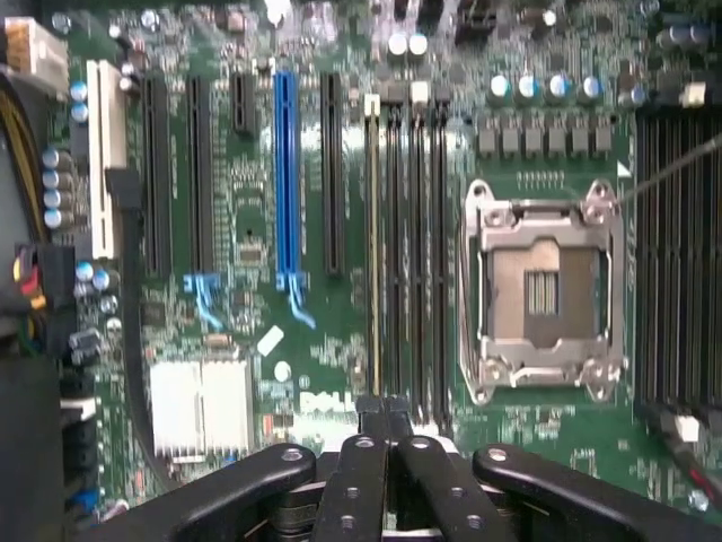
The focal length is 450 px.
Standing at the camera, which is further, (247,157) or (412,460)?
(247,157)

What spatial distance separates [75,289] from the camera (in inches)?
7.87

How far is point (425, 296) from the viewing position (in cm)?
20.4

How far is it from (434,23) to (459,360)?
0.511 ft

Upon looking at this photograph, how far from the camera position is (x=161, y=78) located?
0.206 metres

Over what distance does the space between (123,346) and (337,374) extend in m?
0.101

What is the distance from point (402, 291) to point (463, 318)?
0.031 metres

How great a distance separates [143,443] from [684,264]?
26.5 centimetres

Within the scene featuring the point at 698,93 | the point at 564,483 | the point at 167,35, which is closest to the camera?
the point at 564,483

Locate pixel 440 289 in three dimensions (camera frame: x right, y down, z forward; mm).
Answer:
(37, 6, 204)

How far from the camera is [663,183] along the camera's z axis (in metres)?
0.201

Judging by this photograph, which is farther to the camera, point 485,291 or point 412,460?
point 485,291

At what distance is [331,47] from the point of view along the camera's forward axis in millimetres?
204

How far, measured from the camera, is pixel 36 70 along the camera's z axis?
186mm

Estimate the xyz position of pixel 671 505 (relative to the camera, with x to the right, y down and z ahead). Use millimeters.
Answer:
(149, 109, 209)

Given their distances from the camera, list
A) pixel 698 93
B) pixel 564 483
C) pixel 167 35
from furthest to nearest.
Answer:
pixel 167 35
pixel 698 93
pixel 564 483

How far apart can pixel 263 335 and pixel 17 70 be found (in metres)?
0.152

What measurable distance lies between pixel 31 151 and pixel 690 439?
315 millimetres

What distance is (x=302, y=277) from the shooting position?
204 mm

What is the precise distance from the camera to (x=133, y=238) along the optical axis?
0.199m

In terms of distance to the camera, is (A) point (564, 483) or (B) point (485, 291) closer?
(A) point (564, 483)

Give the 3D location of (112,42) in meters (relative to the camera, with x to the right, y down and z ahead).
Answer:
(-0.116, -0.110, 0.206)

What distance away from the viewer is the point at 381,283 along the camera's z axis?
0.205 m
